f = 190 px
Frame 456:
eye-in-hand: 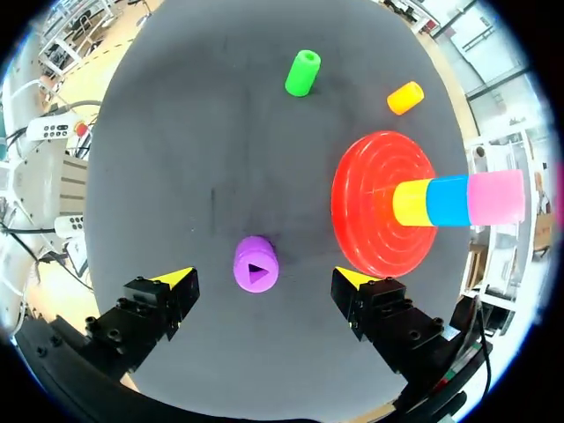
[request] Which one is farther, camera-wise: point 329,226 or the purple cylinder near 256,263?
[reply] Point 329,226.
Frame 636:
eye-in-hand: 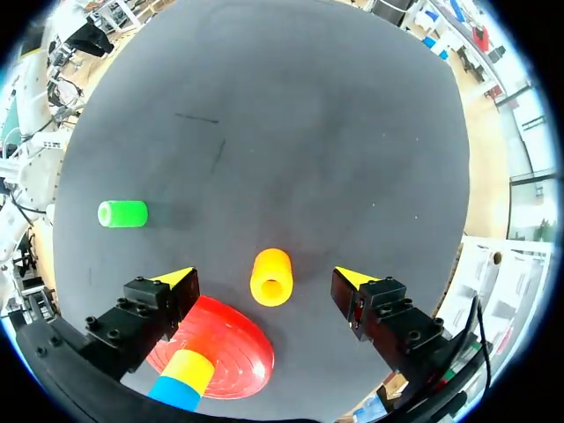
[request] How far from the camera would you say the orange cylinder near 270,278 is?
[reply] 0.112 m.
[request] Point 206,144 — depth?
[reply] 0.168 m.
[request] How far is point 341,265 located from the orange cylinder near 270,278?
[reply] 0.080 m.
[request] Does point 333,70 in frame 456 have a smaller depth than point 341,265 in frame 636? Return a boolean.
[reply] False
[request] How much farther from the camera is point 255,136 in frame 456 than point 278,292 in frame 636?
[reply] 0.060 m.
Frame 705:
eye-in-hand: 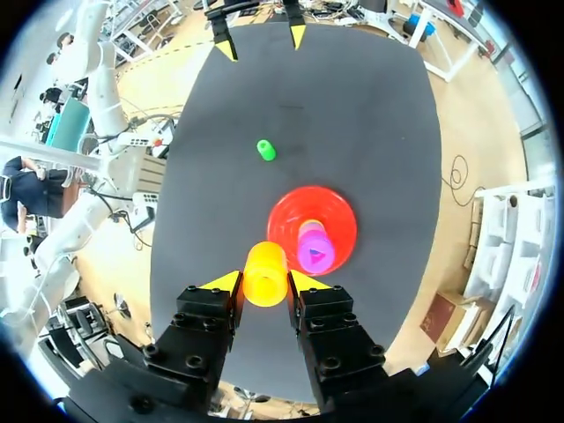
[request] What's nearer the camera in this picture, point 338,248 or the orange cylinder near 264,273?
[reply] The orange cylinder near 264,273.
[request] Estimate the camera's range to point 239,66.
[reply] 0.404 m.
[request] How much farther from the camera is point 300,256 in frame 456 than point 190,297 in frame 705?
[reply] 0.088 m.
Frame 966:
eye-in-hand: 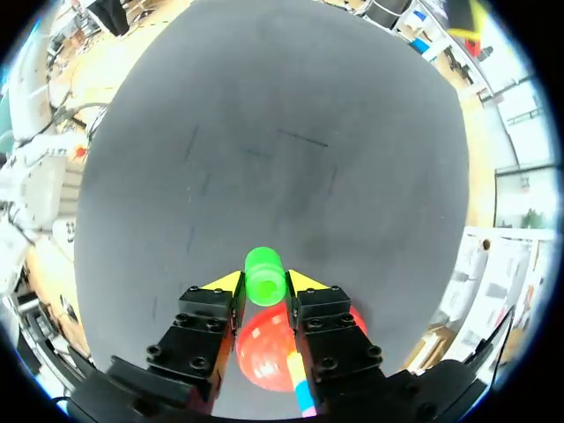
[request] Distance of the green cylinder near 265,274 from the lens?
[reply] 0.121 m.
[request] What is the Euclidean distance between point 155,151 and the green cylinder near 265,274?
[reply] 0.187 m.
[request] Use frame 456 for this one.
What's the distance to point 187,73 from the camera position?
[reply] 0.166 m.
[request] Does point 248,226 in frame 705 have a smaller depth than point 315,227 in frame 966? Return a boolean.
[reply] False
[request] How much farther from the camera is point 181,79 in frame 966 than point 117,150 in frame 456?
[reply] 0.027 m.
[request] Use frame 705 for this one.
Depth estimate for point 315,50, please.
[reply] 0.358 m.
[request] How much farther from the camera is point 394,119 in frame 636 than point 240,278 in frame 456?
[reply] 0.047 m.
